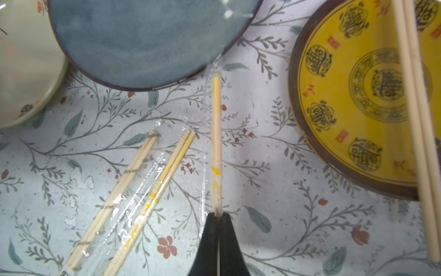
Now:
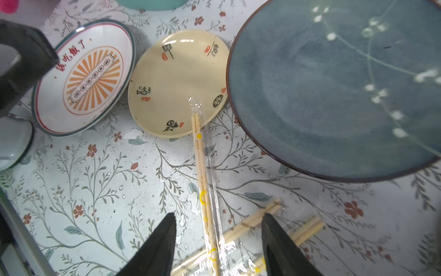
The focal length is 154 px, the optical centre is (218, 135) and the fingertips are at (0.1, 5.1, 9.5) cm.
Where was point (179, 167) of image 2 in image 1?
[53, 151]
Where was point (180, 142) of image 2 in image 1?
[45, 125]
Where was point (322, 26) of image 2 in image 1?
out of view
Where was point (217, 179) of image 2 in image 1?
[94, 143]
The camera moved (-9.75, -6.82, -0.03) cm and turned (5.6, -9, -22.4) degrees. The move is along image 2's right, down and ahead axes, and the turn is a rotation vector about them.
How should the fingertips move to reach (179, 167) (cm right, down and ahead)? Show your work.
Match in image 1: (53, 151)
Lens distortion: small
With the camera's turn undone = (53, 151) rotated by (-5.6, 9, 22.4) degrees = (101, 111)
Disparity in x = 101 - 179 = -78 px
Pixels from centre = 101 - 218 = -117 px
Depth = (focal length · move right - pixels from centre · move ahead) / disparity = (154 · (-9.75) - (-117) · (-0.03)) / (-78) = (-1501.5 - 3.51) / (-78) = -1505.01 / (-78) = 19.3 cm
Right of the camera ≈ -4.9 cm
Down from the camera ≈ 3.7 cm
Offset = (right, down, depth) - fingertips = (-4.9, 3.7, 19.3) - (0.1, 5.1, 9.5) = (-5.0, -1.4, 9.8) cm
If I closed now, would that point be between the fingertips? no
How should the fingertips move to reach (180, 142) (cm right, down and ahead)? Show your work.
Match in image 1: (45, 125)
Lens distortion: small
With the camera's turn undone = (45, 125) rotated by (-5.6, 9, 22.4) degrees = (105, 89)
Disparity in x = 105 - 180 = -75 px
Pixels from centre = 105 - 218 = -113 px
Depth = (focal length · move right - pixels from centre · move ahead) / disparity = (154 · (-9.75) - (-113) · (-0.03)) / (-75) = (-1501.5 - 3.39) / (-75) = -1504.89 / (-75) = 20.1 cm
Right of the camera = (x - centre x) · depth / focal length = (180 - 218) · 20.1 / 154 = -5.0 cm
Down from the camera = (y - centre y) · depth / focal length = (142 - 135) · 20.1 / 154 = 0.9 cm
Offset = (right, down, depth) - fingertips = (-5.0, 0.9, 20.1) - (0.1, 5.1, 9.5) = (-5.1, -4.2, 10.6) cm
If I closed now, would that point be between the fingertips? no
